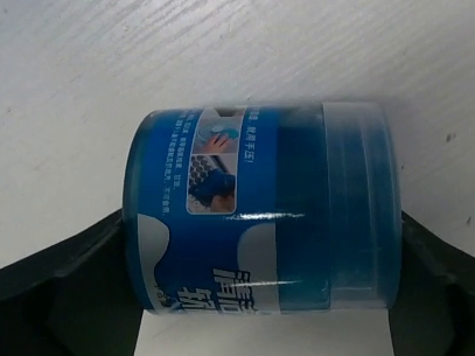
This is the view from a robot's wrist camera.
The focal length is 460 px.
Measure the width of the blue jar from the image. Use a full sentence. From the image, the width of the blue jar is estimated at 7.1 cm.
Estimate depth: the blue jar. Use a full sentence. The blue jar appears at a camera distance of 11.5 cm.
